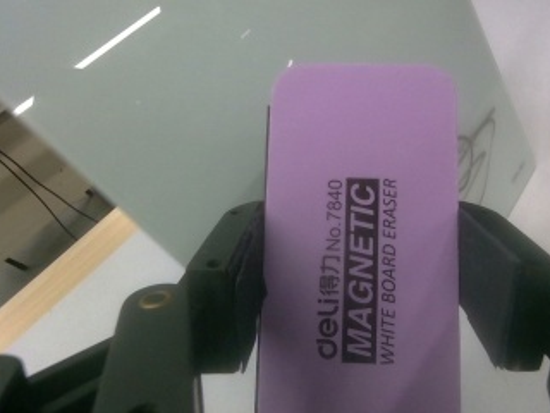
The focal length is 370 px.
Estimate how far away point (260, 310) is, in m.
0.08
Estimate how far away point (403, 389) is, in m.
0.08
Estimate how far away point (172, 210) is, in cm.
12.7
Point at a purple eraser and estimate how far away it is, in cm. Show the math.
Pixel: (360, 353)
Endpoints: (267, 239), (456, 239)
Apparent span = 456 - 267 = 189 px
Actual span ≈ 4.3 cm
Distance = focal length * actual span / apparent span = 370 * 4.3 / 189 = 8.4 cm
